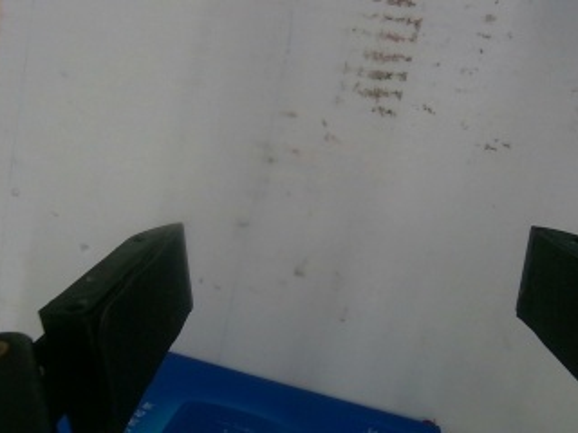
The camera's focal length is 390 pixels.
How far from the spot at pixel (466, 262) is the spot at pixel (356, 163), in millimeters? Answer: approximately 94 millimetres
What is the depth value of the spot at pixel (100, 98), in millimeters? Answer: approximately 274 millimetres
What's the distance to the spot at pixel (410, 215) from the camera position, in millimeters? Answer: approximately 243 millimetres
Camera-to-spot at pixel (356, 163) range, in millimeters? Answer: approximately 246 millimetres
Quick sanity check: the spot at pixel (466, 262) more than 300 millimetres out from the camera? Write 1 for yes and 0 for no. Answer: 0
Can you tell if the spot at pixel (490, 240) is closer to the camera than the spot at pixel (150, 172)? Write 1 for yes and 0 for no. Answer: 1
